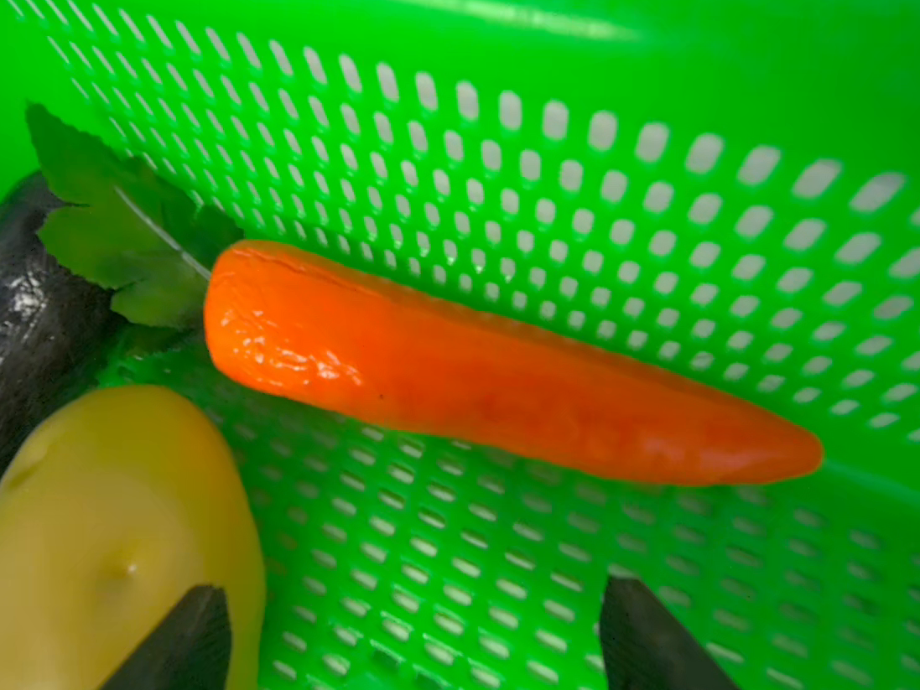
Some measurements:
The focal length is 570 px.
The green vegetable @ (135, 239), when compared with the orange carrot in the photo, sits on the left.
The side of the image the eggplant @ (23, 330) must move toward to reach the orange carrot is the right.
